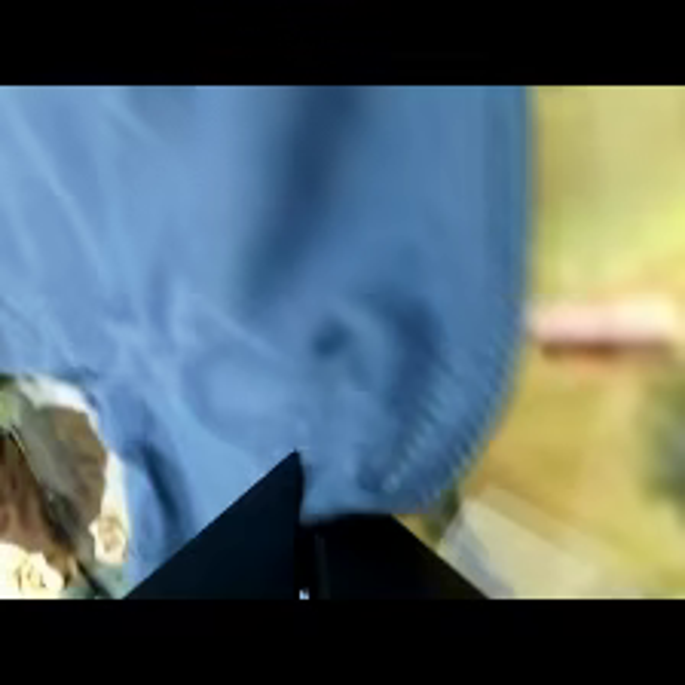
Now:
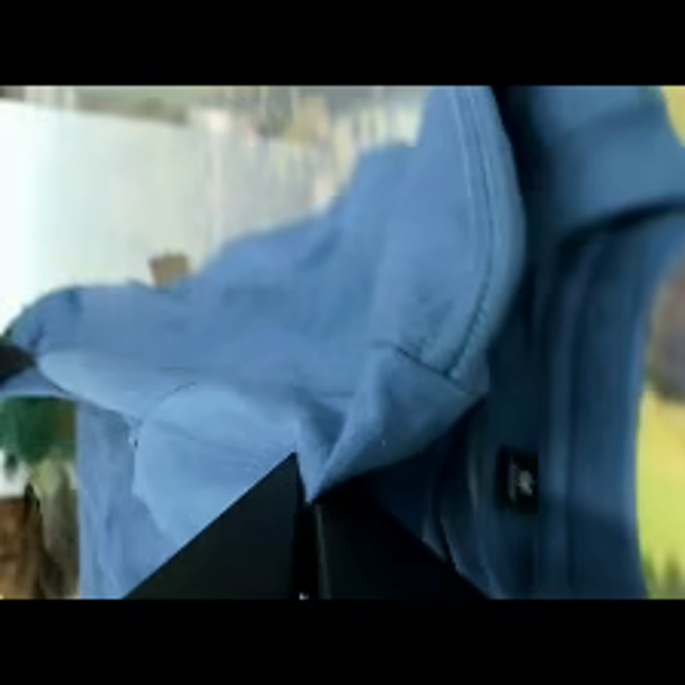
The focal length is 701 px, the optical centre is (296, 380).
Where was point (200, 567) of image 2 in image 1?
on the gripper
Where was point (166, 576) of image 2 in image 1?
on the gripper
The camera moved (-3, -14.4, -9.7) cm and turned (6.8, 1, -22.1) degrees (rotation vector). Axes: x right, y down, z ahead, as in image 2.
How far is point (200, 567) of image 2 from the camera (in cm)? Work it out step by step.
Same point in image 1: it moves with the camera, so can't triangulate
Estimated depth ≈ 13.1 cm
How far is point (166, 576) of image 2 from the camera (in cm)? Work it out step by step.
Same point in image 1: it moves with the camera, so can't triangulate
Estimated depth ≈ 12.9 cm
